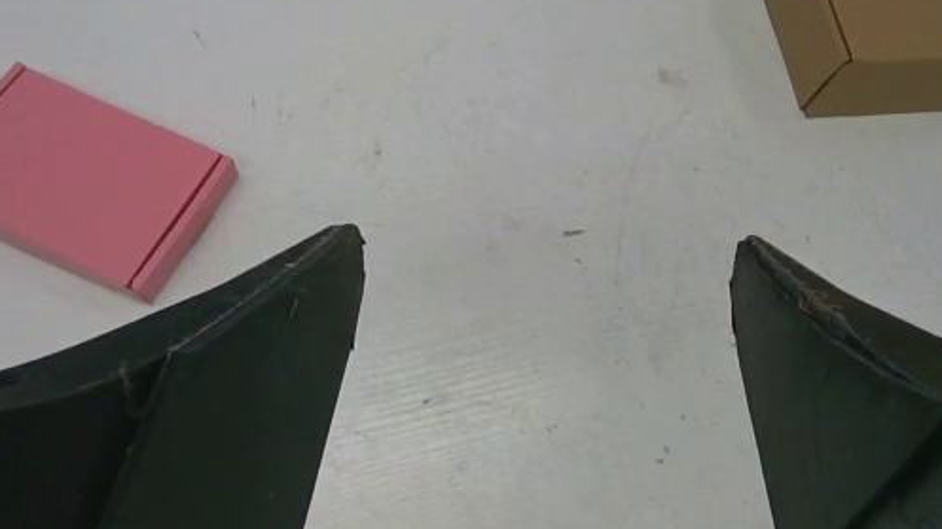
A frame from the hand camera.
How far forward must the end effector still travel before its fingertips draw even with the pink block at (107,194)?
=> Roughly 0.144 meters.
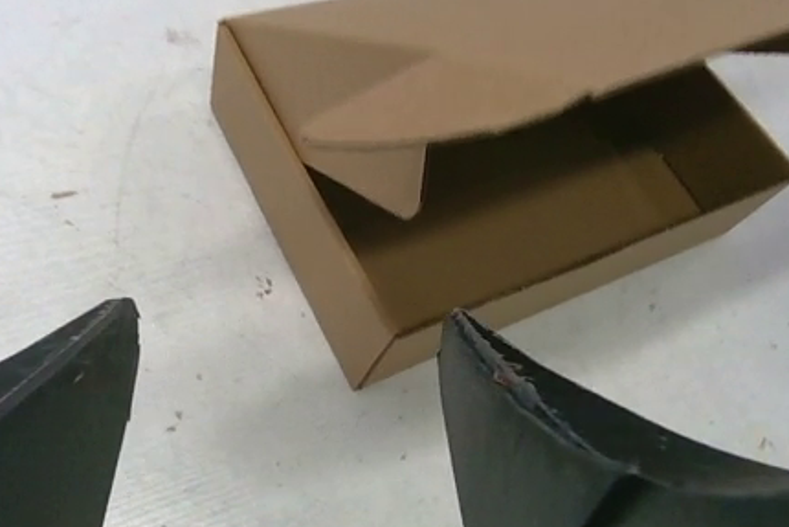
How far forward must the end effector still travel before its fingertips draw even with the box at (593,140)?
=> Roughly 0.254 meters.
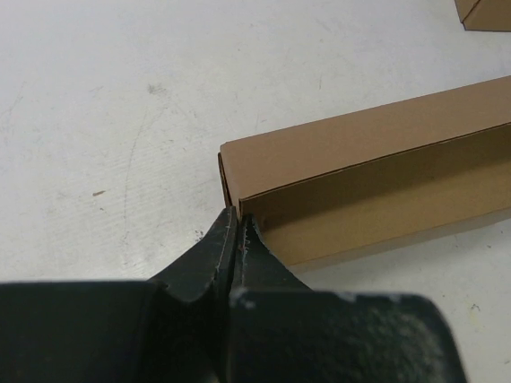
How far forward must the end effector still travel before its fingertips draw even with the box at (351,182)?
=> Roughly 0.024 meters.
